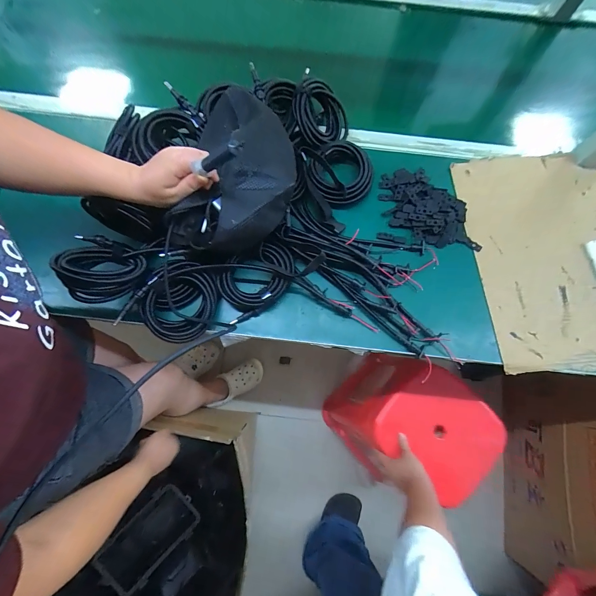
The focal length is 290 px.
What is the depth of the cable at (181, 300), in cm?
47.2
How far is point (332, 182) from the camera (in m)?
0.517
